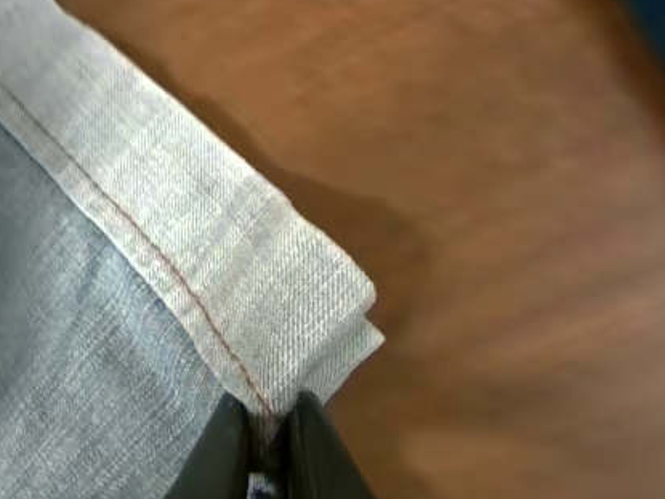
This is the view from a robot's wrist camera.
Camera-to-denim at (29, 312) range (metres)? 0.121 m.
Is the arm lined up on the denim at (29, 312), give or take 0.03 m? No.
